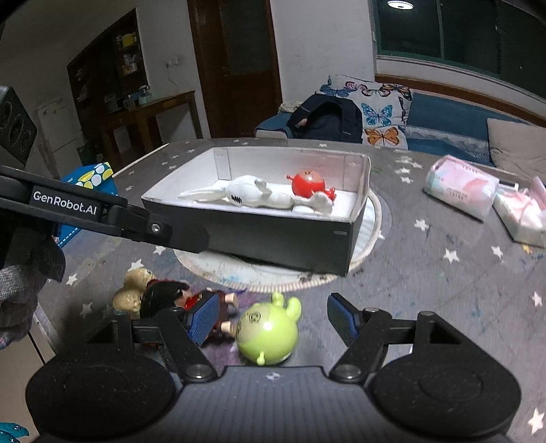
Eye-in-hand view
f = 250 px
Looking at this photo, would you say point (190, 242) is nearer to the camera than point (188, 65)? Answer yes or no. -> Yes
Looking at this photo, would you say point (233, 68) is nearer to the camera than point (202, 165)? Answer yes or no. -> No
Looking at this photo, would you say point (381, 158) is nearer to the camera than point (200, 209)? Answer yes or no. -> No
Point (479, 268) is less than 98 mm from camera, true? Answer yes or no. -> No
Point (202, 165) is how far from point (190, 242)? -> About 318 mm
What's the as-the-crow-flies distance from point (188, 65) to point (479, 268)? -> About 2837 mm
